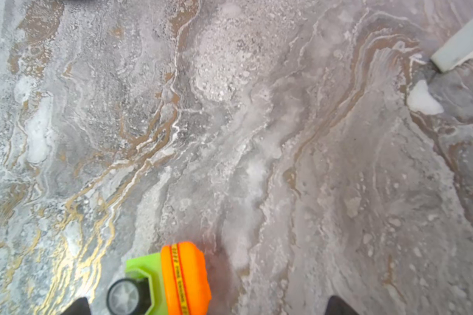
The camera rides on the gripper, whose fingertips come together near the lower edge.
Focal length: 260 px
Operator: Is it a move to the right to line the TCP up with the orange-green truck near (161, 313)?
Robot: no
